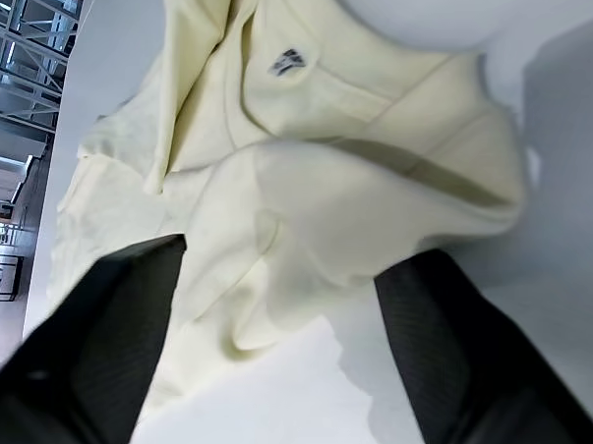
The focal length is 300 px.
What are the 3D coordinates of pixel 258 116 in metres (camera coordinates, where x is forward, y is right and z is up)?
(0.137, -0.017, 0.048)

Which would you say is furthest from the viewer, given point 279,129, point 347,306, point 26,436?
point 279,129

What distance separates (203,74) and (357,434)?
19.1 cm

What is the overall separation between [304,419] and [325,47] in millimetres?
138

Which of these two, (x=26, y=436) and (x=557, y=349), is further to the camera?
(x=557, y=349)

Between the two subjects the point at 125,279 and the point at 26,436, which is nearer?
the point at 26,436

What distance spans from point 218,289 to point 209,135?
8.5cm

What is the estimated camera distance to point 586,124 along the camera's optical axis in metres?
0.07

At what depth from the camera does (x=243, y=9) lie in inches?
6.30

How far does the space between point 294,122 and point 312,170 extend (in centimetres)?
3.2

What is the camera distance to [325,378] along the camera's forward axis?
4.28 inches

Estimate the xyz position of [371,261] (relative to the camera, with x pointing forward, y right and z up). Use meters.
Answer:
(0.077, 0.019, -0.010)

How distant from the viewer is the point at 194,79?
0.589ft

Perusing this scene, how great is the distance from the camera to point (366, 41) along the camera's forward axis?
4.23 inches

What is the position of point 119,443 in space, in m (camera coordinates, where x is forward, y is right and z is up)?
(0.060, -0.037, -0.047)

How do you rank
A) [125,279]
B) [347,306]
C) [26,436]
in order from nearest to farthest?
[26,436]
[125,279]
[347,306]

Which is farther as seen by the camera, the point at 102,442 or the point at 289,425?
the point at 289,425

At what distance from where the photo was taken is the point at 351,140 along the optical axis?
9.9 centimetres

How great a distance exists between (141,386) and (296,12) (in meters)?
0.14

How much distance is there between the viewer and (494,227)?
71mm

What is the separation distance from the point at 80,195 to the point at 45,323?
29.9 cm

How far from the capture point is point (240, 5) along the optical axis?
0.16 meters

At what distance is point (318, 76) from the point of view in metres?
0.11
